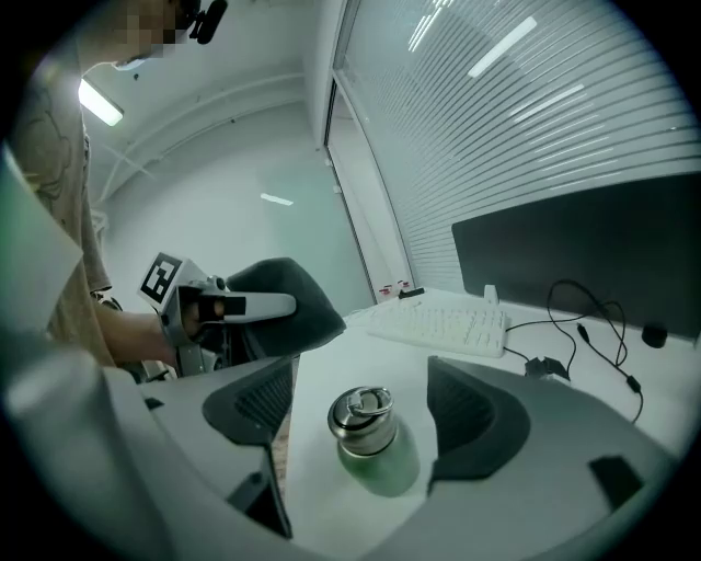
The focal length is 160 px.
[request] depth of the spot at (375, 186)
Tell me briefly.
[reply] About 182 cm from the camera.
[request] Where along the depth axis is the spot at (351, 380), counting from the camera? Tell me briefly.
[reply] 32 cm or so.
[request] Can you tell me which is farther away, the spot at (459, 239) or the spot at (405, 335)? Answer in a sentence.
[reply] I'd go with the spot at (459, 239).
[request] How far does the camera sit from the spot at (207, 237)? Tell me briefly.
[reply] Roughly 156 cm.
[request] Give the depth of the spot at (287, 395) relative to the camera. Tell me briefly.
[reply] 8 cm, roughly.
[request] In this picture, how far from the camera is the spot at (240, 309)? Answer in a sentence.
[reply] The depth is 14 cm.
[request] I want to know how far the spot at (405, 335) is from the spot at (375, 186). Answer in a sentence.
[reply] The distance is about 189 cm.
